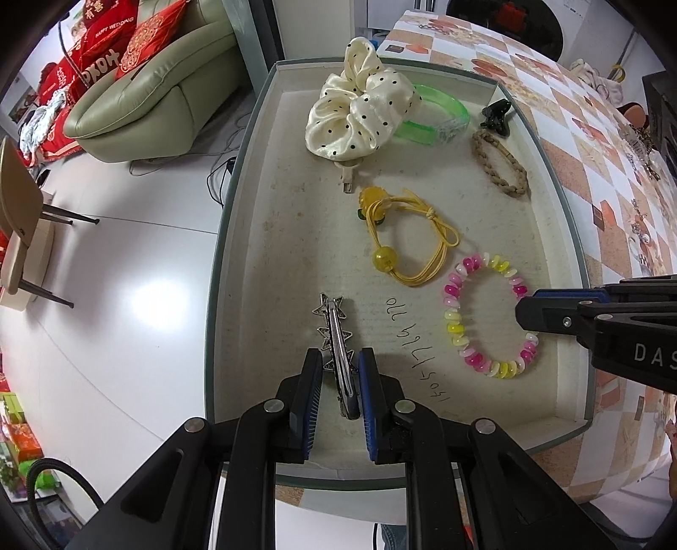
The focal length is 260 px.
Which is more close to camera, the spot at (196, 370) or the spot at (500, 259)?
spot at (500, 259)
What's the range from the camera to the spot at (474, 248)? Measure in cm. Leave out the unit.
14.4
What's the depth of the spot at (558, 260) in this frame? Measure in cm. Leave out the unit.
13.1
